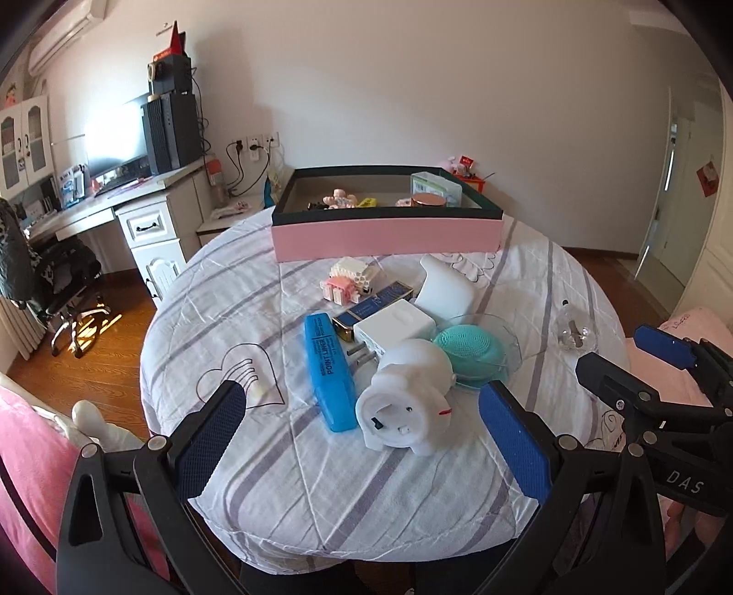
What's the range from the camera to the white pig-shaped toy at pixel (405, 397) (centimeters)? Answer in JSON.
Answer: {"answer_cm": 12.5}
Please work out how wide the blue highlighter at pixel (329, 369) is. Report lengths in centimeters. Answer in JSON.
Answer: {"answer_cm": 2.7}
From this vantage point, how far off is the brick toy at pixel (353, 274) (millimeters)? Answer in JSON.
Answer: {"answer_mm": 256}
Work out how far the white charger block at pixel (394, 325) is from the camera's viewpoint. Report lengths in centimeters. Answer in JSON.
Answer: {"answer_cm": 20.6}
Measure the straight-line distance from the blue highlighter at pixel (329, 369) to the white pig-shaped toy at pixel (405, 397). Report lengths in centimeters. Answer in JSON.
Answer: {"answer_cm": 6.9}
